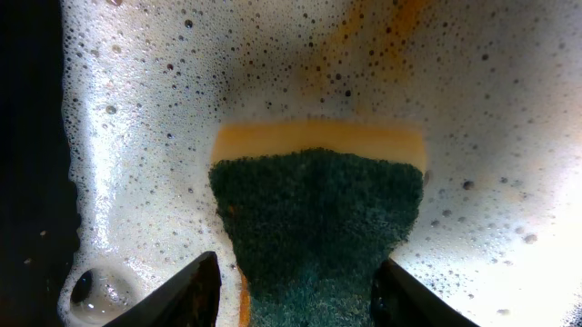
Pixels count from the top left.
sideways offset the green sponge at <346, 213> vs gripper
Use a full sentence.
The TCP must translate sideways to align with the green sponge at <346, 213>, by 1.5 cm to the right.
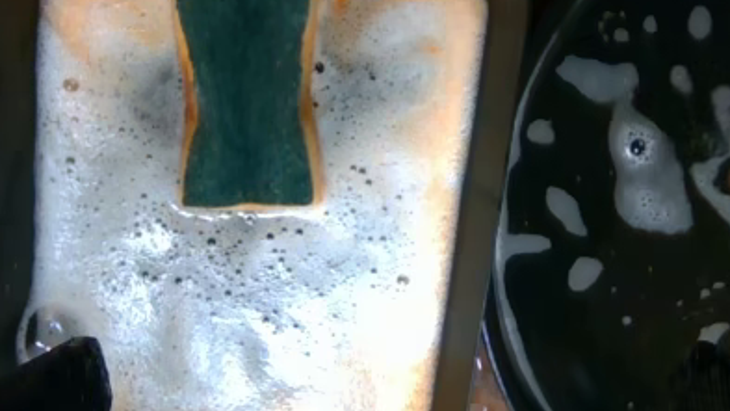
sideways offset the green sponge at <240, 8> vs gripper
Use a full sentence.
The TCP must translate sideways to align with the green sponge at <240, 8>, by 5.3 cm to the left.
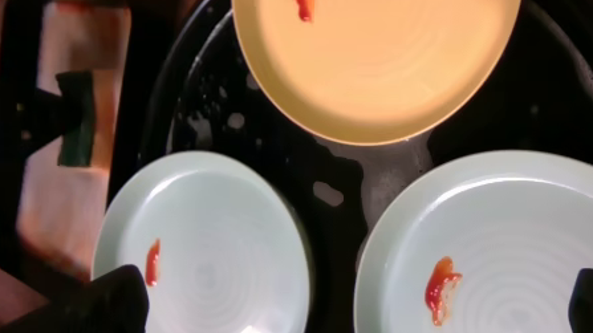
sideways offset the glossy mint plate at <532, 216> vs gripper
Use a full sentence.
The TCP must translate sideways to align with the glossy mint plate at <532, 216>, by 9.2 cm to the right.
